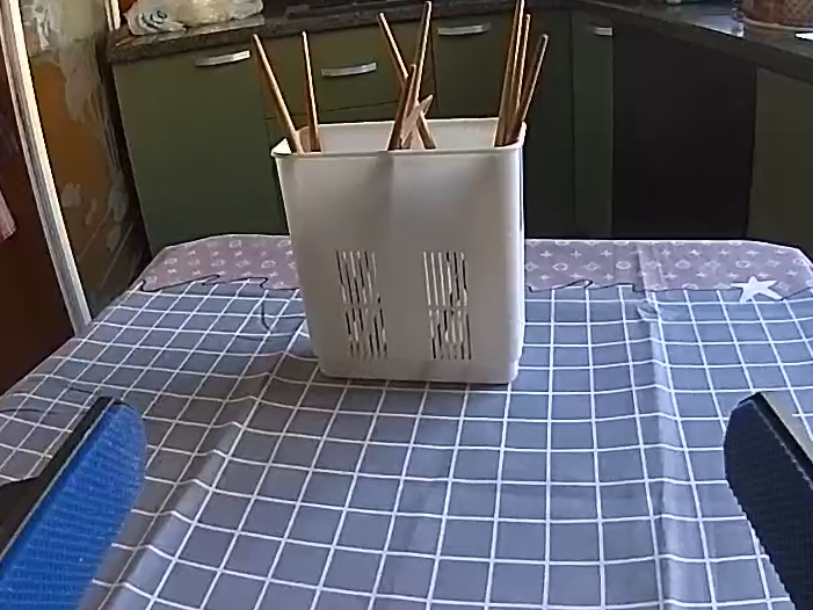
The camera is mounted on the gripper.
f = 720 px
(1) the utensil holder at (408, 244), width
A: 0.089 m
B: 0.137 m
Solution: B
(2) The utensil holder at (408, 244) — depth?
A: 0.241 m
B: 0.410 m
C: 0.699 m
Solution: B
